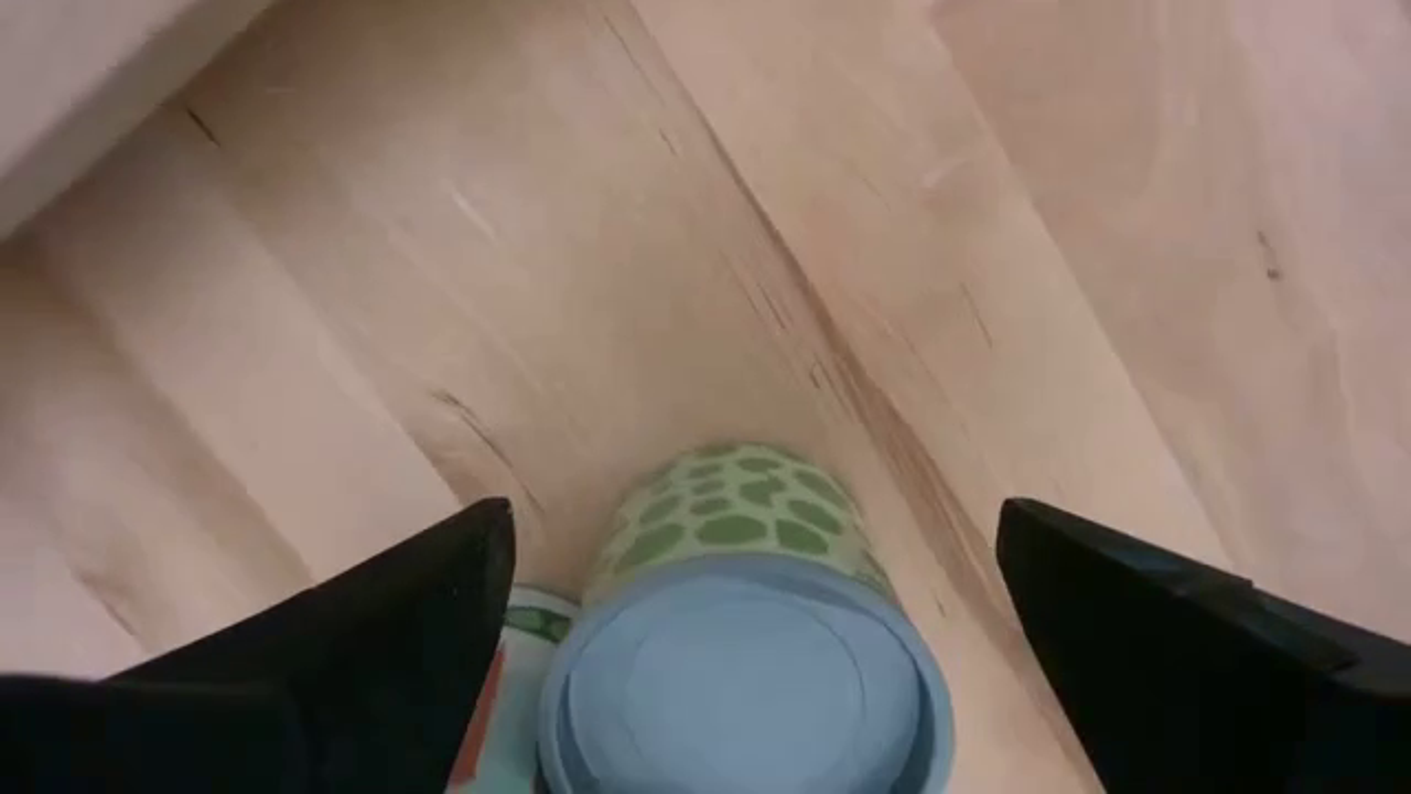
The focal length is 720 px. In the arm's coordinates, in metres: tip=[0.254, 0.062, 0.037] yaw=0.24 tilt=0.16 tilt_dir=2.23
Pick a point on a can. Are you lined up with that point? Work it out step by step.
Can: at (739, 649)
Spot straight below the gripper: (767, 500)
Offset right in the image ≈ -0.005 m
Offset up in the image ≈ -0.024 m
Image right, in the arm's axes = (cos(yaw), sin(yaw)) = (cos(0.24), sin(0.24)) = (0.971, 0.238)
Image up, in the arm's axes = (-sin(yaw), cos(yaw)) = (-0.238, 0.971)
Move = offset right * image right + offset up * image up = -0.005 * (0.971, 0.238) + (-0.024) * (-0.238, 0.971) = (0.001, -0.024) m
Target = tip + move = (0.254, 0.062) + (0.001, -0.024) = (0.255, 0.038) m
Length of the move = sqrt(0.001^2 + (-0.024)^2) = 0.024 m
Lined up (within 0.02 m)? 0.024 >= 0.02, so no
